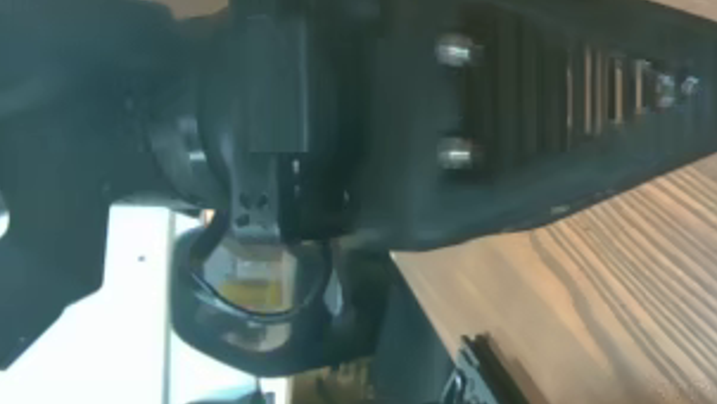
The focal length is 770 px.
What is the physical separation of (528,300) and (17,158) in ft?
1.413

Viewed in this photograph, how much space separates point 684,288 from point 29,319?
0.311 metres

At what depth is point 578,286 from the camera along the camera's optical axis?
0.508 m

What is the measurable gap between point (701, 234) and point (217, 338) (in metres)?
1.841

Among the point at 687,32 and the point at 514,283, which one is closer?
the point at 687,32

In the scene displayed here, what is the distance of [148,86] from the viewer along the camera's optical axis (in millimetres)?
208

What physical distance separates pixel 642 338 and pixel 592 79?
334mm

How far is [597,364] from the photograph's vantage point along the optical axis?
481mm

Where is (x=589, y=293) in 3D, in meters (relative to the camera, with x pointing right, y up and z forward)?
(0.154, -0.061, 0.494)

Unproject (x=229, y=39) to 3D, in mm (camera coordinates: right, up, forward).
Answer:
(-25, 32, 159)

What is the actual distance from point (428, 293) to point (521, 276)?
21.9cm

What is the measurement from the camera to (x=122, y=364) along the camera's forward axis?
2639mm

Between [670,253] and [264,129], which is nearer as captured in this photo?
[264,129]

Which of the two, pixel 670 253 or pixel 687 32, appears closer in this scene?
pixel 687 32

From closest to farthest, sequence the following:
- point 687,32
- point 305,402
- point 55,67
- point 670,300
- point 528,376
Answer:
point 687,32 < point 55,67 < point 670,300 < point 528,376 < point 305,402

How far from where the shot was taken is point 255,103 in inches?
6.19

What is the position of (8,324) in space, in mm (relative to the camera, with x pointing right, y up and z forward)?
(-100, -36, 243)

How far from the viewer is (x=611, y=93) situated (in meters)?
0.141

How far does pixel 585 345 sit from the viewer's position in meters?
0.499

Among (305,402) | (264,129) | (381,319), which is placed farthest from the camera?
(305,402)

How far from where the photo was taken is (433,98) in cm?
15.2

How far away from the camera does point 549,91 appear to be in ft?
0.475

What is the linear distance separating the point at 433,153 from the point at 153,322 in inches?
101.36
